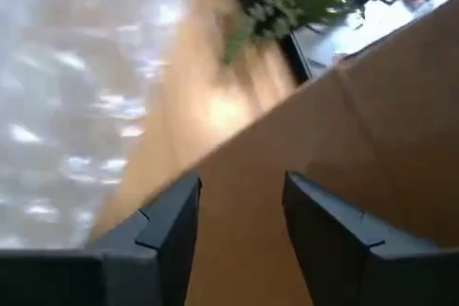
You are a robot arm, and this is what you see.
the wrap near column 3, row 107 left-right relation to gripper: Left.
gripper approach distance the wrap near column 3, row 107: 79 millimeters.
